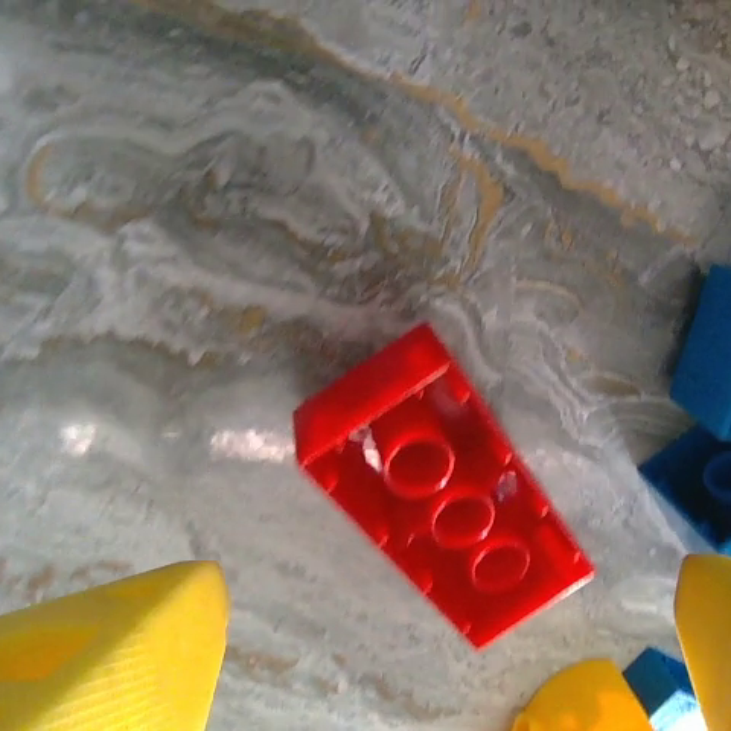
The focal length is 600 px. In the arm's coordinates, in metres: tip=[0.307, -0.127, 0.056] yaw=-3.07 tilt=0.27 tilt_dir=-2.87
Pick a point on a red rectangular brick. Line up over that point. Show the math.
Red rectangular brick: at (440, 488)
Spot straight below the gripper: (418, 511)
Offset right in the image ≈ 0.003 m
Offset up in the image ≈ 0.005 m
Image right, in the arm's axes = (cos(yaw), sin(yaw)) = (cos(-3.07), sin(-3.07)) = (-0.997, -0.072)
Image up, in the arm's axes = (-sin(yaw), cos(yaw)) = (0.072, -0.997)
Move = offset right * image right + offset up * image up = 0.003 * (-0.997, -0.072) + 0.005 * (0.072, -0.997) = (-0.003, -0.005) m
Target = tip + move = (0.307, -0.127) + (-0.003, -0.005) = (0.304, -0.132) m
Distance to move = sqrt((-0.003)^2 + (-0.005)^2) = 0.006 m
Lined up before moving (within 0.02 m)? 0.006 < 0.02, so yes
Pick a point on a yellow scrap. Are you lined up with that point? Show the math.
Yellow scrap: at (585, 702)
Spot straight below the gripper: (418, 511)
Offset right in the image ≈ 0.049 m
Offset up in the image ≈ -0.085 m
Image right, in the arm's axes = (cos(yaw), sin(yaw)) = (cos(-3.07), sin(-3.07)) = (-0.997, -0.072)
Image up, in the arm's axes = (-sin(yaw), cos(yaw)) = (0.072, -0.997)
Move = offset right * image right + offset up * image up = 0.049 * (-0.997, -0.072) + (-0.085) * (0.072, -0.997) = (-0.055, 0.081) m
Target = tip + move = (0.307, -0.127) + (-0.055, 0.081) = (0.252, -0.046) m
Distance to move = sqrt((-0.055)^2 + 0.081^2) = 0.098 m
Lined up (within 0.02 m)? 0.098 >= 0.02, so no
